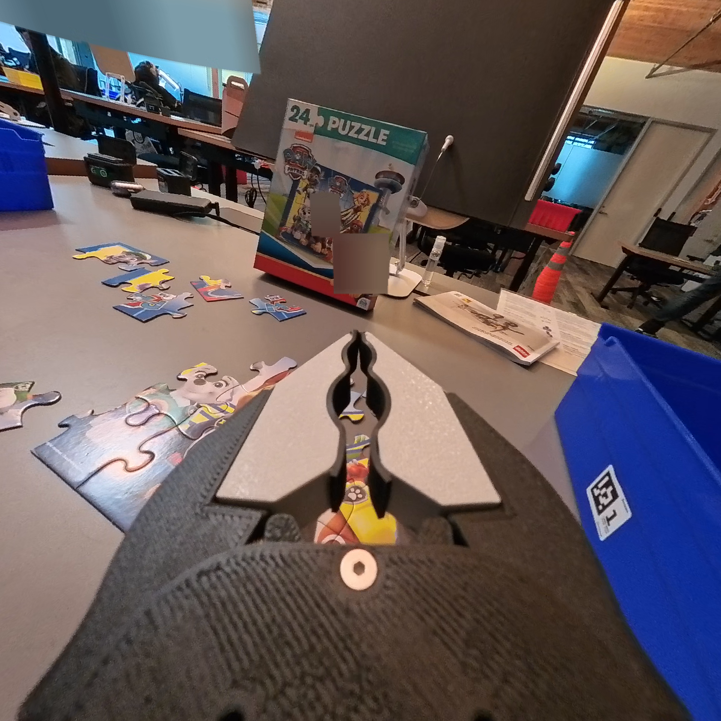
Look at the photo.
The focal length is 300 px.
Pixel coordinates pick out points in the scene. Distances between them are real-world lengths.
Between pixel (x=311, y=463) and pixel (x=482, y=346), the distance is 39.0 centimeters.
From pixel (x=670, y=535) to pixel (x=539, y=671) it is 16.5 centimeters.
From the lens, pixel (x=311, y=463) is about 7.2 centimeters away.
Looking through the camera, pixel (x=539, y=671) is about 4.0 centimeters away.
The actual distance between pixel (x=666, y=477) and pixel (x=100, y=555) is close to 28.1 centimeters.
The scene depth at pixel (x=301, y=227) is 40.4 centimeters.
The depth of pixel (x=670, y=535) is 14.2 centimeters.
